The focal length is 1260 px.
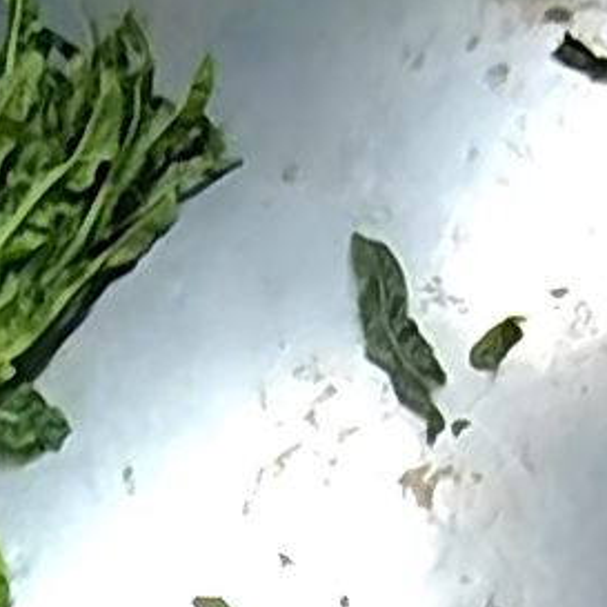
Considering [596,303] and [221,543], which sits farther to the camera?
[596,303]

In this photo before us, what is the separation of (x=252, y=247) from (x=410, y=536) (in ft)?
0.65

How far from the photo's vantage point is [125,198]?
674 mm

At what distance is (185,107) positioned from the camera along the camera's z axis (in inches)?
28.07

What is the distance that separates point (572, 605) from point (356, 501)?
107mm

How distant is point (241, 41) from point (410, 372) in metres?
0.27

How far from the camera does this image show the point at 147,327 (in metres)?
0.66

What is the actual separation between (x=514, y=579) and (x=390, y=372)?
0.12 m

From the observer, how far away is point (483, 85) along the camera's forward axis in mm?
757

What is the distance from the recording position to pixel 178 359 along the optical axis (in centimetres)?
64.2

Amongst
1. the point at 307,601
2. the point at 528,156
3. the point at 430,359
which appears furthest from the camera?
the point at 528,156

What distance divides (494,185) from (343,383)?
0.16 meters

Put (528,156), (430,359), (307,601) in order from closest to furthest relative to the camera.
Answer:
(307,601), (430,359), (528,156)

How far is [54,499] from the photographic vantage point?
0.58 meters

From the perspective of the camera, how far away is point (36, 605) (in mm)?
549

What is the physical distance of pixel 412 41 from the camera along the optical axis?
31.22 inches

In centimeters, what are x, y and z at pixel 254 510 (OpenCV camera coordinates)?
(-2.3, 9.6, 57.9)

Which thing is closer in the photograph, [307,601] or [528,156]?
[307,601]

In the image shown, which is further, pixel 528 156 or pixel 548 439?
pixel 528 156

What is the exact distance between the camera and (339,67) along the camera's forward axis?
77.8 cm

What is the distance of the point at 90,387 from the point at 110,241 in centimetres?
8.3

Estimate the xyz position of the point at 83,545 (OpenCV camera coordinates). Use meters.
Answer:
(-0.100, 0.111, 0.568)

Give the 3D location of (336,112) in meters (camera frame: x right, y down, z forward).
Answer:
(0.019, -0.111, 0.750)
